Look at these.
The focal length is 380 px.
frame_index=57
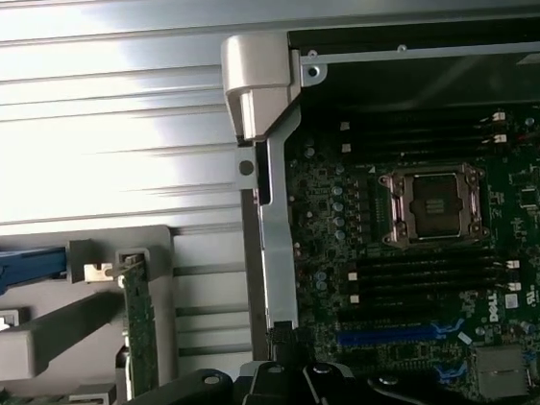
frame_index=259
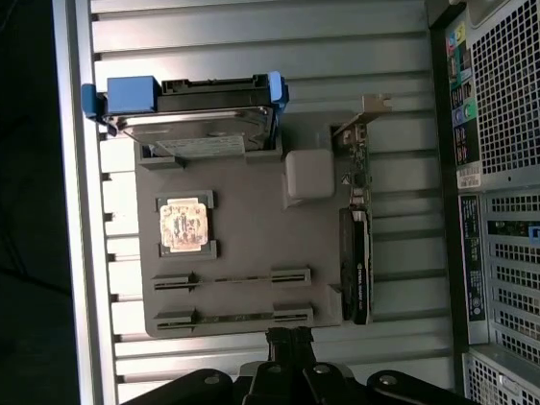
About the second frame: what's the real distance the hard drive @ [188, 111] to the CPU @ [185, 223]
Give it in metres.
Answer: 0.150m.
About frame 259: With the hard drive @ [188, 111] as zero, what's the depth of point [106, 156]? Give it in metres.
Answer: 0.151m.
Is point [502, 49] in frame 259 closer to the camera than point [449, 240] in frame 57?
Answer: Yes.
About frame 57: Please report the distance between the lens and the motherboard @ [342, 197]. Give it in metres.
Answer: 0.355m.
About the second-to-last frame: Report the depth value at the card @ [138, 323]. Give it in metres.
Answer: 0.304m.
